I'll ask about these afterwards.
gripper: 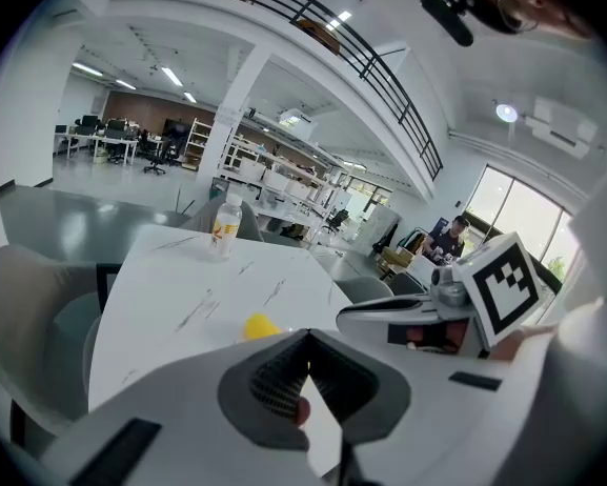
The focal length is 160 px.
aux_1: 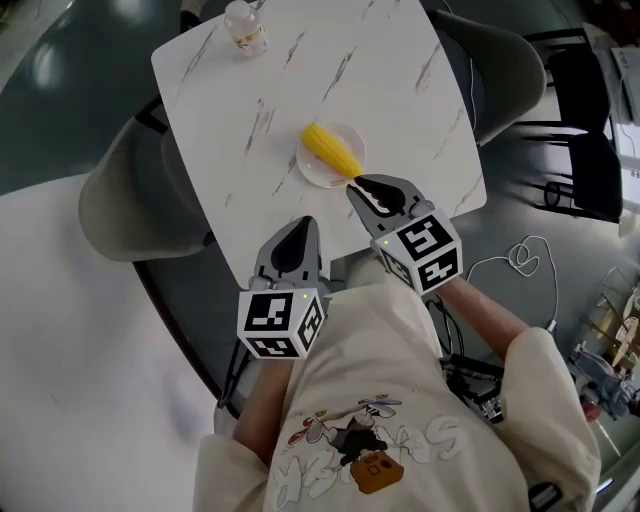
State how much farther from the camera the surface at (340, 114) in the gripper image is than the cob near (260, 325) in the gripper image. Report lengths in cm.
Approximately 231 cm

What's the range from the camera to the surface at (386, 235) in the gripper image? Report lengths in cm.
Approximately 468 cm

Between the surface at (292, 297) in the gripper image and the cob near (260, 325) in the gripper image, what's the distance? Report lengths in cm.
Approximately 19 cm

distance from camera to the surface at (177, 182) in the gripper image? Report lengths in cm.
Approximately 345 cm

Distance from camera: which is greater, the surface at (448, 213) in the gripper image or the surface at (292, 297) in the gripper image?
The surface at (448, 213) in the gripper image

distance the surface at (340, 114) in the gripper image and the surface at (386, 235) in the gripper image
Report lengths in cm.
Approximately 362 cm

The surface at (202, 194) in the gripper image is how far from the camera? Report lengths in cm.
Approximately 182 cm

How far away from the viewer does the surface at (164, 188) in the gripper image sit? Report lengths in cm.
Approximately 282 cm

